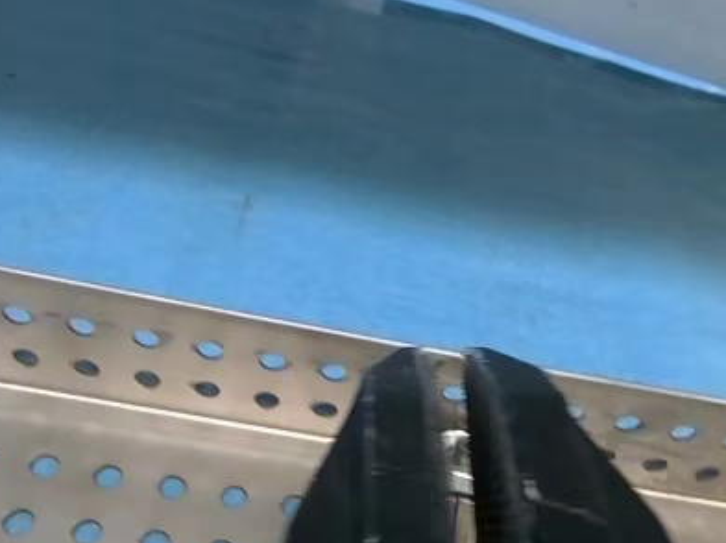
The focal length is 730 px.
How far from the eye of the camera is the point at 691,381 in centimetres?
23.2

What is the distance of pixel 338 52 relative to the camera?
36.3 cm

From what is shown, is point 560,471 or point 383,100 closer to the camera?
point 560,471

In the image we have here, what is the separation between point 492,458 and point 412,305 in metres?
0.156

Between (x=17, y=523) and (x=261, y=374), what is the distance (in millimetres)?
62

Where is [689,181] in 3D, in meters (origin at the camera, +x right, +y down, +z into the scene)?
(0.153, -0.042, 0.340)

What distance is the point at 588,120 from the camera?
0.366 meters

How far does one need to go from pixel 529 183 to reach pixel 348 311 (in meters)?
0.122

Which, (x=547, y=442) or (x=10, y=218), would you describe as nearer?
(x=547, y=442)

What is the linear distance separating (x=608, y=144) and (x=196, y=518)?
0.271m

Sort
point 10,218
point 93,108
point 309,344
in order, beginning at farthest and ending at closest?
point 93,108 → point 10,218 → point 309,344

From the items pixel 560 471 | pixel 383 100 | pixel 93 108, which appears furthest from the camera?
pixel 383 100

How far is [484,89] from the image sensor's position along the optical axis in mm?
368

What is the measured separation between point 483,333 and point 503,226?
0.063 metres

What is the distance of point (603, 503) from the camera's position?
0.217 ft

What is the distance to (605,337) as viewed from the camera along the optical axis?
240mm

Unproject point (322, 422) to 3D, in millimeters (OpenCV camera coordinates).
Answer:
(-10, 38, 181)

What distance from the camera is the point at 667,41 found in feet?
1.398

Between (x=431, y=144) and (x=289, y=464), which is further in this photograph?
(x=431, y=144)

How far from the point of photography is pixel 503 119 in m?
0.346

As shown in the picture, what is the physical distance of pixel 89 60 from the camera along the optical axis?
12.11 inches

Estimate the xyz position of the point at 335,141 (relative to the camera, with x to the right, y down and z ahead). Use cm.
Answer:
(-1.1, -5.3, 29.9)

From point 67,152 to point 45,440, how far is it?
0.121m
